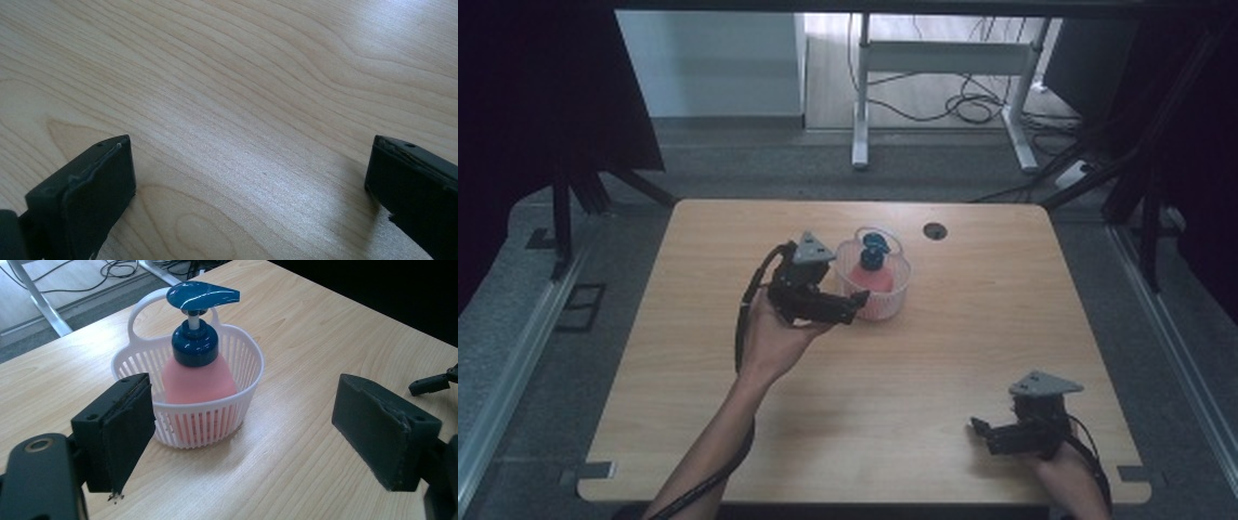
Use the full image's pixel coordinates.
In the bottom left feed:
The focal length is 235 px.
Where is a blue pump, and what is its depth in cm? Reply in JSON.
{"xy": [202, 295], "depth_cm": 15.1}
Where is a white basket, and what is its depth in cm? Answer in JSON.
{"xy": [189, 417], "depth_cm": 20.5}
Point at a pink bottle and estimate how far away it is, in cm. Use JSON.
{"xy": [199, 376], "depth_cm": 19.2}
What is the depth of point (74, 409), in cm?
29.3
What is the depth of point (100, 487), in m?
0.07
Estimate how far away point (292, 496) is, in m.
0.24
